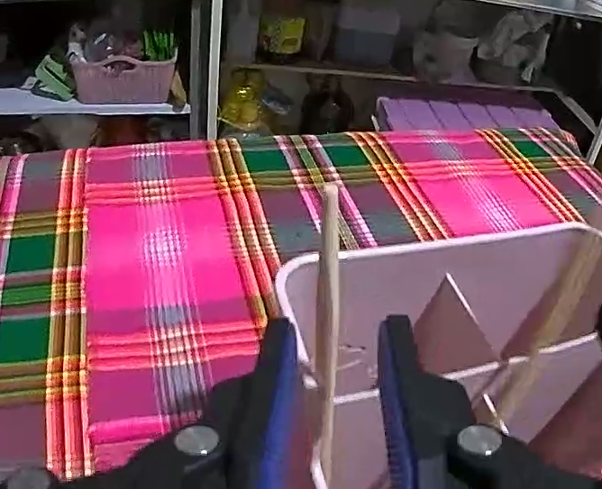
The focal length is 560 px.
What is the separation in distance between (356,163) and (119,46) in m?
0.745

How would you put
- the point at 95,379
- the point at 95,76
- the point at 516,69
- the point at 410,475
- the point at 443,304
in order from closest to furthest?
the point at 410,475 < the point at 443,304 < the point at 95,379 < the point at 95,76 < the point at 516,69

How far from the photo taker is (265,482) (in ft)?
0.255

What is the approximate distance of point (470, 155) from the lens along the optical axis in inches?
20.86

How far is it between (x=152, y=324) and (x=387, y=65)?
49.48 inches

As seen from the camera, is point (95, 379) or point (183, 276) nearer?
point (95, 379)

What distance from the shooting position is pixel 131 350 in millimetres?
317

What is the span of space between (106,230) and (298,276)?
0.808ft

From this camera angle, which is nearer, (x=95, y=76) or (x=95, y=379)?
(x=95, y=379)

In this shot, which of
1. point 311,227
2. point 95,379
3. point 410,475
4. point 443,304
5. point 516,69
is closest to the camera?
point 410,475

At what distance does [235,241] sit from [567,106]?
4.499ft

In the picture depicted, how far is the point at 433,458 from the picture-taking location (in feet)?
0.256

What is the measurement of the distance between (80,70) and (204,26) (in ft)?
0.897

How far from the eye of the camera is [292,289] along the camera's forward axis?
188 mm

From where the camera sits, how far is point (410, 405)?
0.295 feet

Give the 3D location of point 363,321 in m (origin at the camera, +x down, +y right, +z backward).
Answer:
(0.031, 0.024, -0.216)

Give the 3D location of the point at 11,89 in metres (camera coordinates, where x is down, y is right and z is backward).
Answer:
(-0.327, -0.650, -1.077)

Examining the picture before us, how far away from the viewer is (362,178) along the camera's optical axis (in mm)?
479

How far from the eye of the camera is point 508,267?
0.226 meters

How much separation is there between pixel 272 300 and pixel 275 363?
0.257 metres

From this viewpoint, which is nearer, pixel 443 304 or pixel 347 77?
pixel 443 304

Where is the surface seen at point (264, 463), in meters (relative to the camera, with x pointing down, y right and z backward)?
(0.033, -0.006, -0.080)

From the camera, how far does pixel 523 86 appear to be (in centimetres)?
146.9
